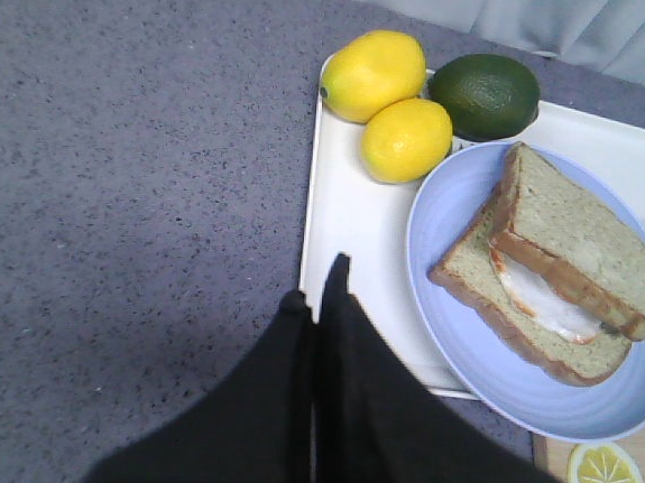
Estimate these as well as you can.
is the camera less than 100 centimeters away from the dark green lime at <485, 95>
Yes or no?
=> yes
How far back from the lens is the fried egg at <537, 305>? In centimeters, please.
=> 38.2 centimeters
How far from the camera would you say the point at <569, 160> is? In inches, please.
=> 17.7 inches
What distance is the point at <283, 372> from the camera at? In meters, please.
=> 0.087 meters
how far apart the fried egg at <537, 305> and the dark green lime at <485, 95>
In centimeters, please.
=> 16.1 centimeters
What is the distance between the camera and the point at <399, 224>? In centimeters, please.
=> 41.9 centimeters
